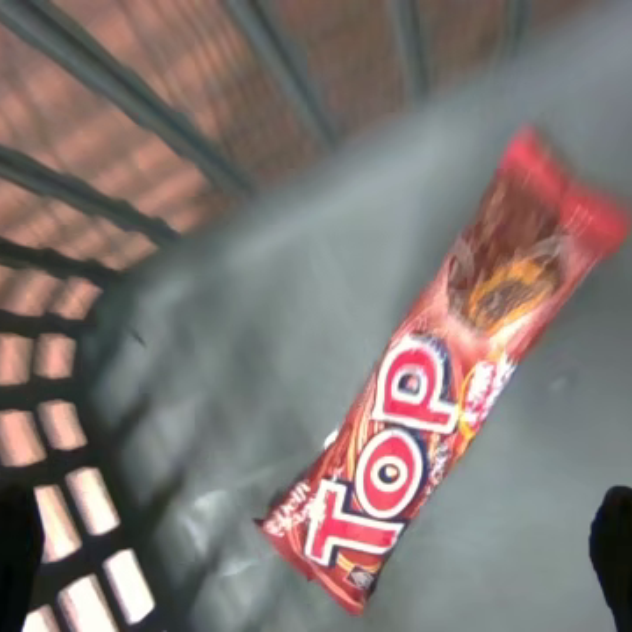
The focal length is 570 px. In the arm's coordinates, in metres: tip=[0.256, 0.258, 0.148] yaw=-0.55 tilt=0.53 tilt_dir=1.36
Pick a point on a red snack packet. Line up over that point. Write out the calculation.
Red snack packet: pixel (546, 229)
Spot straight below the gripper: (370, 420)
Offset right in the picture ≈ 0.063 m
Offset up in the picture ≈ 0.070 m
Picture right, in the arm's axes = (cos(yaw), sin(yaw)) = (cos(-0.55), sin(-0.55)) = (0.853, -0.523)
Picture up, in the arm's axes = (-sin(yaw), cos(yaw)) = (0.523, 0.853)
Move = offset right * picture right + offset up * picture up = 0.063 * (0.853, -0.523) + 0.070 * (0.523, 0.853) = (0.090, 0.027) m
New position = tip + move = (0.256, 0.258) + (0.090, 0.027) = (0.346, 0.285) m
Distance to move = sqrt(0.090^2 + 0.027^2) = 0.094 m
Lined up before the move (within 0.02 m)? 0.094 >= 0.02, so no
